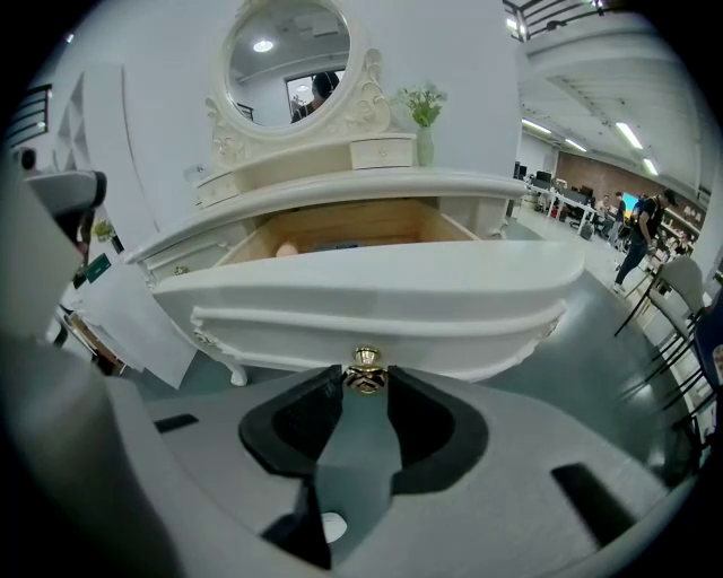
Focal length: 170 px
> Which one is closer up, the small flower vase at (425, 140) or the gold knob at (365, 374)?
The gold knob is nearer the lens.
